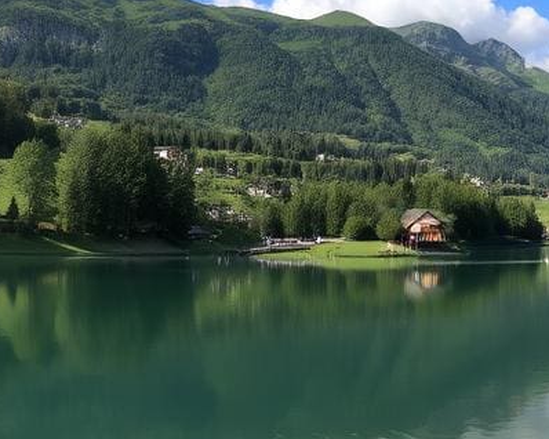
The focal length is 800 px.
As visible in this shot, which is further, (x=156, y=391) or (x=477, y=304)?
(x=477, y=304)

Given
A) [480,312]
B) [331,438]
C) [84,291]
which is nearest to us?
[331,438]

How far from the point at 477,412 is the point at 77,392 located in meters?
16.9

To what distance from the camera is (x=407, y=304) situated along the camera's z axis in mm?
72116

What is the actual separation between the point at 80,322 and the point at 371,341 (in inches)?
803

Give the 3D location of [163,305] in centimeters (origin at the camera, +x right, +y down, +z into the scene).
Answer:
(-869, 684, 6846)

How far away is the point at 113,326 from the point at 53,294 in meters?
20.6

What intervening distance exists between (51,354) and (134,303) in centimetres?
2441

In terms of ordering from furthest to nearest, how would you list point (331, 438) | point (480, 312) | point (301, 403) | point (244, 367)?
point (480, 312), point (244, 367), point (301, 403), point (331, 438)

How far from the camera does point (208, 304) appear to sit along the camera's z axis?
69667 mm

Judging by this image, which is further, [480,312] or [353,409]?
[480,312]

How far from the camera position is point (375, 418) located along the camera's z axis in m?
31.1

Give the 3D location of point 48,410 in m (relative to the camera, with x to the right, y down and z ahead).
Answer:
(-8.43, 7.20, 33.39)

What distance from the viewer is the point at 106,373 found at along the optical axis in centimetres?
4080

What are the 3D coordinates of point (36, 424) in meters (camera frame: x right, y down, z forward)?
(-8.33, 7.23, 31.38)

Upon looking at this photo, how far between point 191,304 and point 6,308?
550 inches

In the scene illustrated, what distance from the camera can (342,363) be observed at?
141 feet

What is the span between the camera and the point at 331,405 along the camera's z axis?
33.7 m

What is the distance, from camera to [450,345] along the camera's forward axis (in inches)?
1915

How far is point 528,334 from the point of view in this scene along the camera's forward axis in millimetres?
51955

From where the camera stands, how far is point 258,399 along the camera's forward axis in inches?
1369

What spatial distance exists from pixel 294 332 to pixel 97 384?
18521 millimetres

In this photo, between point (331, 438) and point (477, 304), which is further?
point (477, 304)
